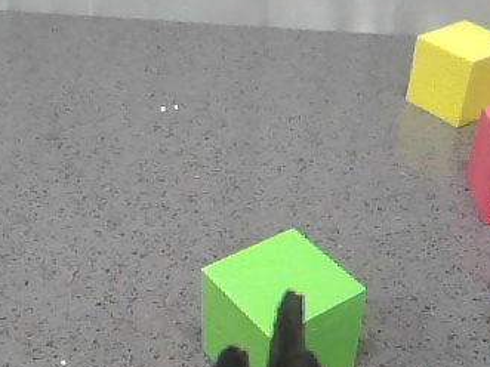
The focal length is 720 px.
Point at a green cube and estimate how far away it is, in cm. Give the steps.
Location: (246, 284)
Edge pixels: (203, 326), (364, 294)
Size in the image = √((364 - 203)² + (326 - 294)²) = 164 px
True size ≈ 8.7 cm
Distance = focal length · true size / size in the image = 720 · 8.7 / 164 = 38.2 cm
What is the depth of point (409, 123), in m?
0.604
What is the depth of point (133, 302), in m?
0.429
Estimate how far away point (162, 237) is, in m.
0.477
